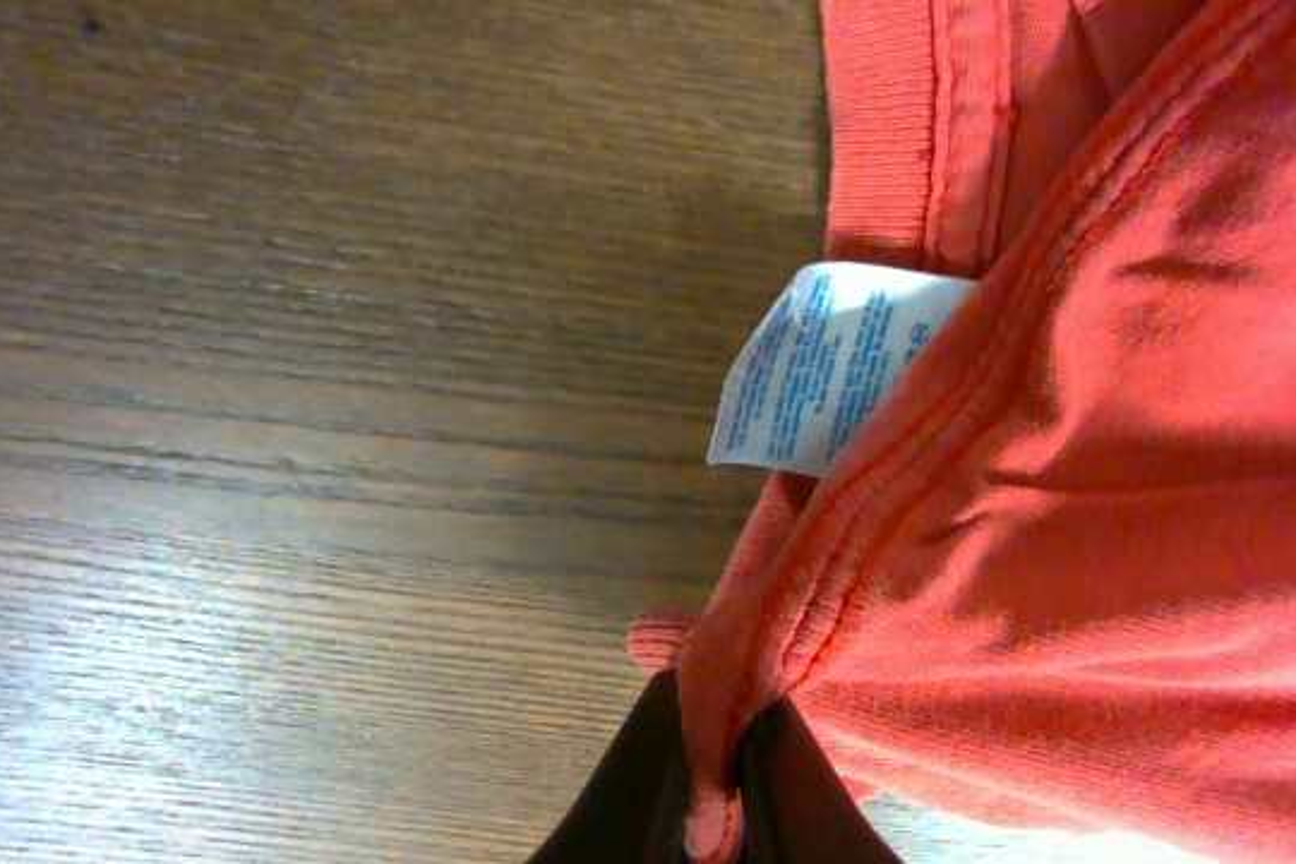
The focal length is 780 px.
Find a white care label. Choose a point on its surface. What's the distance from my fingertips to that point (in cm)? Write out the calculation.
Where the fingertips would meet: pixel (713, 709), depth: about 9.5 cm
White care label: pixel (855, 315), depth: about 11.7 cm
Forward = object depth - fingertip depth = 11.7 - 9.5 = 2.2 cm
Right of the fingertips: about 2.1 cm
Down from the fingertips: about -5.1 cm
Total distance = sqrt(forward^2 + right^2 + down^2) = sqrt(2.2^2 + 2.1^2 + (-5.1)^2) = 5.9 cm
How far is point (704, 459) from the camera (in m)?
0.12
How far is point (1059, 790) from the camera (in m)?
0.13
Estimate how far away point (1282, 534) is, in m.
0.12
